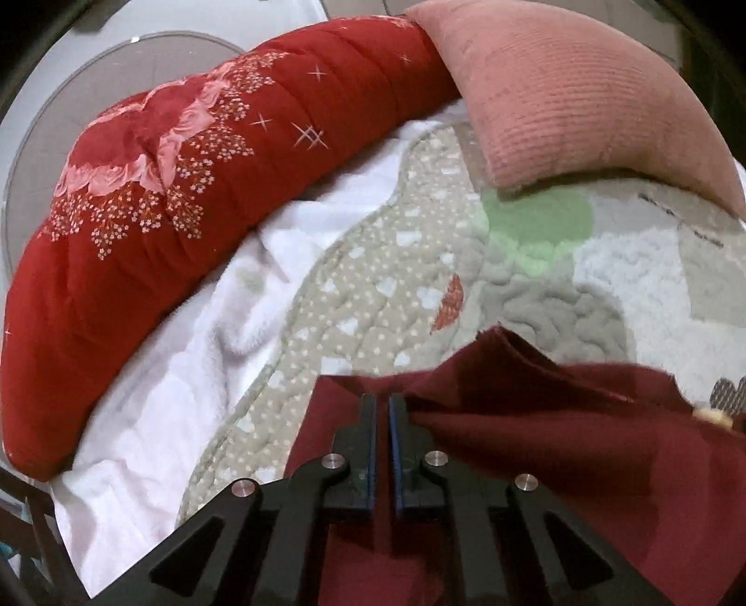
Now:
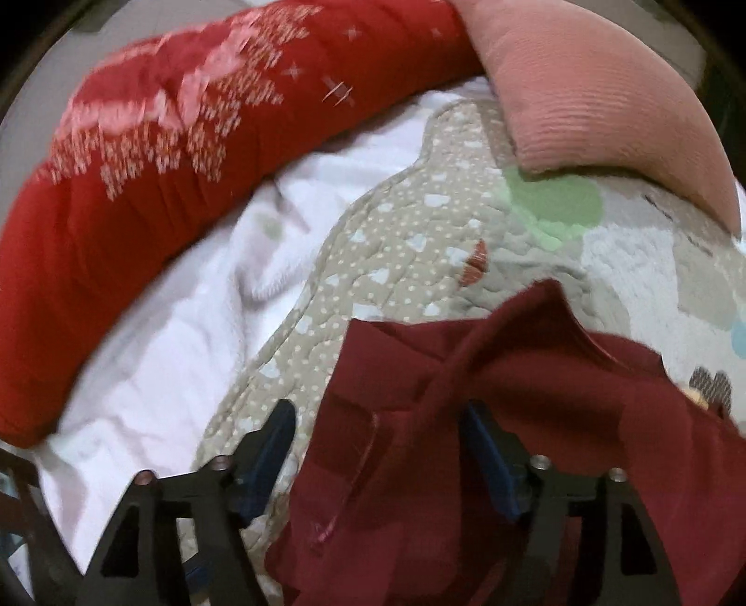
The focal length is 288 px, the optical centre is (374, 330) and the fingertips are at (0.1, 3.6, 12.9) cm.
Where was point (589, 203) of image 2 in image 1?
[577, 215]
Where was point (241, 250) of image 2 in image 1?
[220, 307]
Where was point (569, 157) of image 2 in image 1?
[545, 167]
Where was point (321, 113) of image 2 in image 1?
[294, 161]
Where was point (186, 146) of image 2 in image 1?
[166, 205]
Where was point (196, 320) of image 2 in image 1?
[185, 374]
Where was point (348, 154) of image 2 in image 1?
[327, 198]
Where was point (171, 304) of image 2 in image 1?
[167, 358]
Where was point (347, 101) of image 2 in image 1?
[319, 145]
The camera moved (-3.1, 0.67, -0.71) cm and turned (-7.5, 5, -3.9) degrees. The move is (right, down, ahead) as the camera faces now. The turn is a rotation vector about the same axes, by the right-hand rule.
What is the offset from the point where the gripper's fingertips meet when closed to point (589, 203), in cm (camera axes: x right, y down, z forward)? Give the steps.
In image 1: (577, 215)
Lens distortion: too large to triangulate
Depth ≈ 15.7 cm
Right of the camera ≈ 16.2 cm
Down from the camera ≈ -9.6 cm
Offset = (right, down, depth) - fingertips = (16.2, -9.6, 15.7) - (0.1, 3.6, 12.9) = (16.1, -13.2, 2.8) cm
Is that point where the fingertips would close? no
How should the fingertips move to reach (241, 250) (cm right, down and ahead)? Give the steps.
In image 1: (220, 307)
Lens distortion: too large to triangulate
Depth ≈ 17.4 cm
Right of the camera ≈ -9.0 cm
Down from the camera ≈ -5.4 cm
Offset = (right, down, depth) - fingertips = (-9.0, -5.4, 17.4) - (0.1, 3.6, 12.9) = (-9.1, -9.0, 4.5) cm
Is that point where the fingertips would close? no
